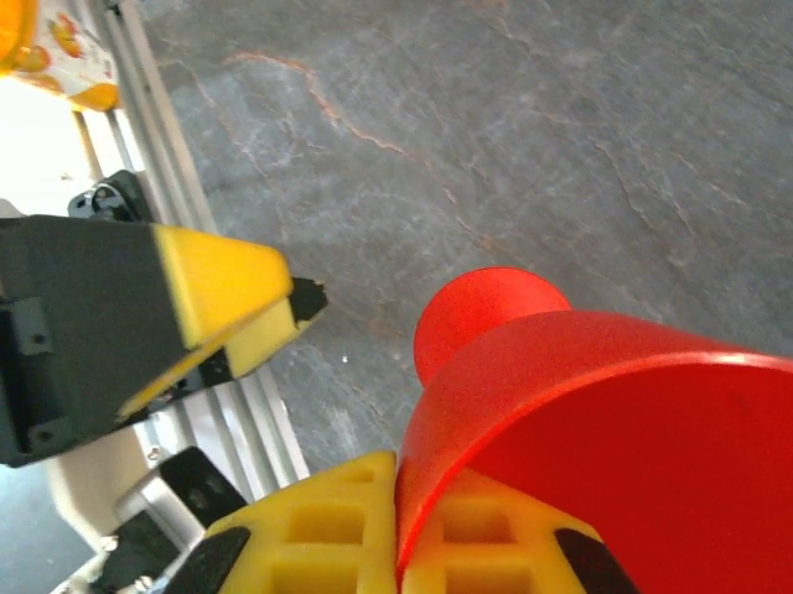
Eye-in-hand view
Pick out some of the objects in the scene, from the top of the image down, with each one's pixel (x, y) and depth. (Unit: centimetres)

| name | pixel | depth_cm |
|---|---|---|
| orange and white package | [42, 45] | 34.5 |
| aluminum profile rail | [244, 426] | 37.1 |

